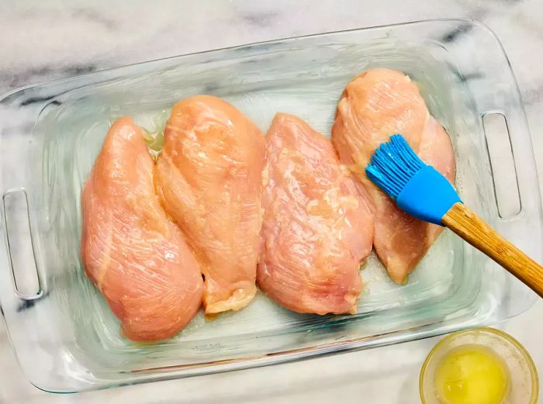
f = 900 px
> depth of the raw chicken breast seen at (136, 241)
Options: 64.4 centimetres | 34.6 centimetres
64.4 centimetres
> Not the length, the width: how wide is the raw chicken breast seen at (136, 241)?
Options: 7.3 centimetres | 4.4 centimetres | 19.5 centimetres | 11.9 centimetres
7.3 centimetres
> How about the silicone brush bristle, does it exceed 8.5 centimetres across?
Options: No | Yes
No
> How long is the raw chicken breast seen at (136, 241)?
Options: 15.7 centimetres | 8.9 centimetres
15.7 centimetres
